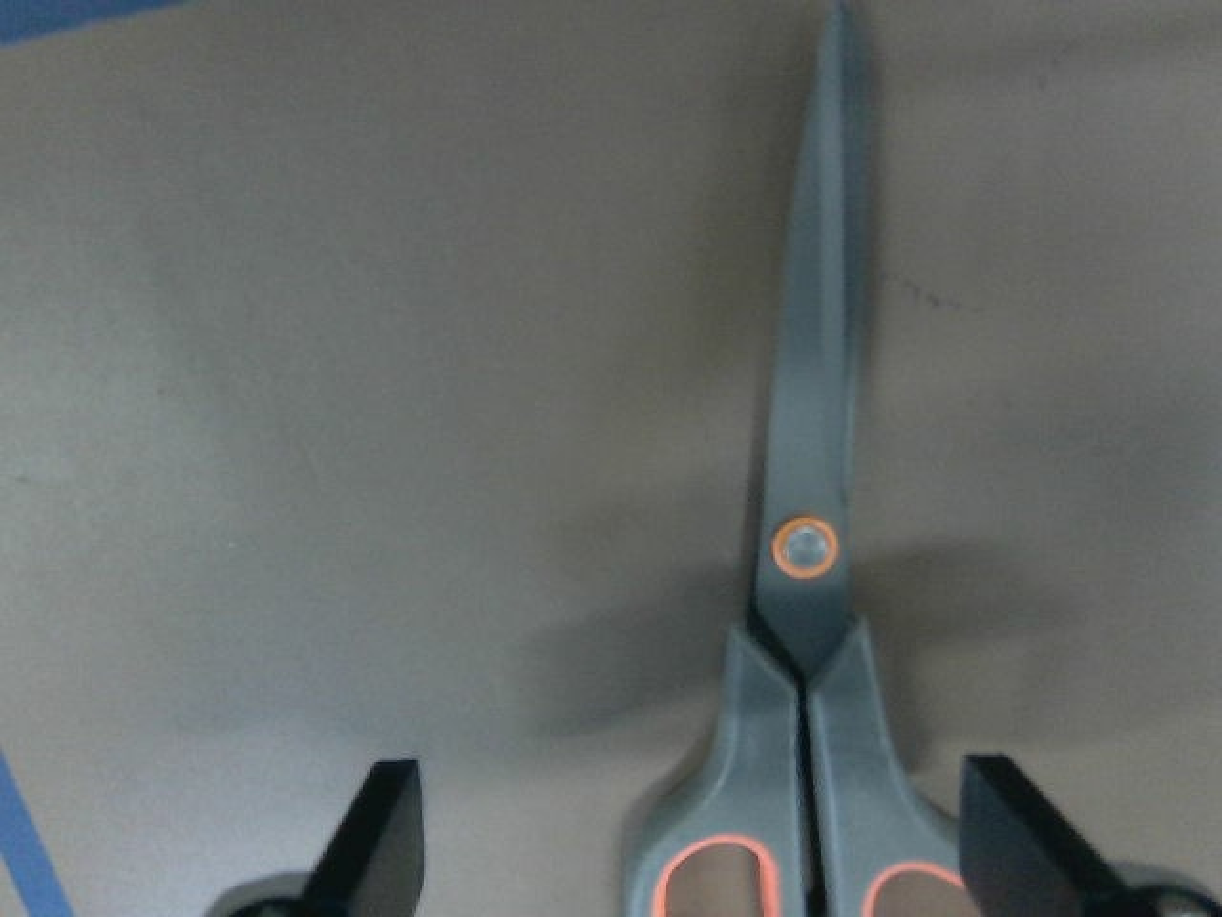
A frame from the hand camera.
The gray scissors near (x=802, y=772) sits 15.5 centimetres from the camera.
